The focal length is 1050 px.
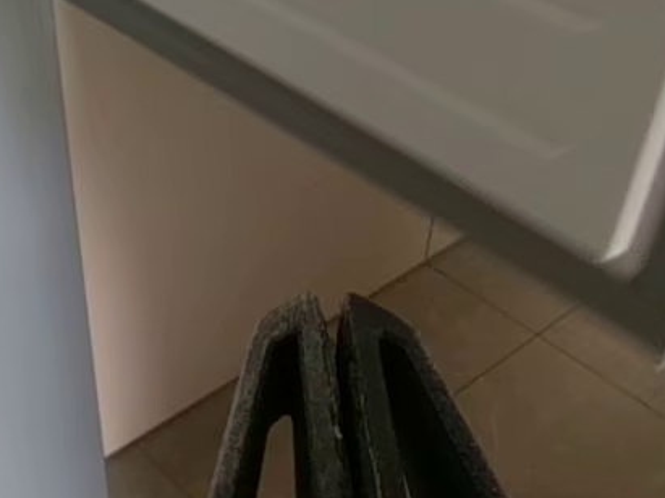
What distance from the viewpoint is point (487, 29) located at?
0.451 m

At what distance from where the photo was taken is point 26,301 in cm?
90.0

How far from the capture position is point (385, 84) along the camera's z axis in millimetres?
504

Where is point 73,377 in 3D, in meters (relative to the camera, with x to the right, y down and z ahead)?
(-0.256, 0.125, 0.992)

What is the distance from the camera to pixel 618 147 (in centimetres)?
43.1

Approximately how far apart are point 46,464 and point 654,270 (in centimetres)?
76.2

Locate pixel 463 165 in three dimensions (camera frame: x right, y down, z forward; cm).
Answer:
(5.7, -3.7, 49.1)

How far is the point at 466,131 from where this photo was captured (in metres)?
0.481

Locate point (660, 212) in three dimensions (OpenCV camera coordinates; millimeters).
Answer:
(128, -13, 429)

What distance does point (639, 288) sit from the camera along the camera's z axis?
1.463ft

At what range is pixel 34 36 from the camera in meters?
0.781

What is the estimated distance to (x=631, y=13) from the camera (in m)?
0.403

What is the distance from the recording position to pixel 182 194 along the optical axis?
1089 millimetres
